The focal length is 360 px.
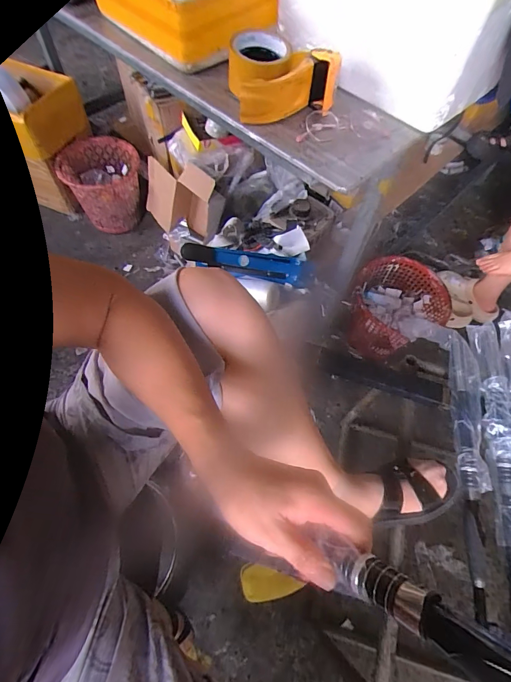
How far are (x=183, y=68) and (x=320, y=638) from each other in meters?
1.24

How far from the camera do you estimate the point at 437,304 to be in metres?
1.13

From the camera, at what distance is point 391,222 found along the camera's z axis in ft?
5.01

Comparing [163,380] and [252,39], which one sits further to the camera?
[252,39]

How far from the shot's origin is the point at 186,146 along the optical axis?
1199mm

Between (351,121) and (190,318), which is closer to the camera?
(190,318)

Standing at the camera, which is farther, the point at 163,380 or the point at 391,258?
the point at 391,258

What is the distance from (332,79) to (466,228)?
1.33 metres

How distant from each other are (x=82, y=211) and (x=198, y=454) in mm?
1384

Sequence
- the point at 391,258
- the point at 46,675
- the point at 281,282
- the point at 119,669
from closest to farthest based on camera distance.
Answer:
1. the point at 46,675
2. the point at 119,669
3. the point at 281,282
4. the point at 391,258

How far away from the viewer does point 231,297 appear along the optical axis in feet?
1.37

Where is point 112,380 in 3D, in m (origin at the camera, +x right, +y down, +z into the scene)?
(-0.166, 0.046, 0.422)

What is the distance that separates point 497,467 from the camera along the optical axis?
58.9cm

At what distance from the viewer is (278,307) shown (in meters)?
0.86

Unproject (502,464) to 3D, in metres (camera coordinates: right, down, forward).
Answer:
(0.401, 0.201, 0.589)

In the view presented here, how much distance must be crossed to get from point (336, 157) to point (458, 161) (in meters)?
1.48

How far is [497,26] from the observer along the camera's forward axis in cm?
45.5

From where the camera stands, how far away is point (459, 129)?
1.60 m

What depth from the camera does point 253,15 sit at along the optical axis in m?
0.60

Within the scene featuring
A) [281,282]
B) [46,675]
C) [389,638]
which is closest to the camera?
[46,675]

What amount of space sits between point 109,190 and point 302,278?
0.82 m

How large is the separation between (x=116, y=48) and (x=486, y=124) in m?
1.63

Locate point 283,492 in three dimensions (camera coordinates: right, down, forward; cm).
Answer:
(2.1, 11.1, 26.6)
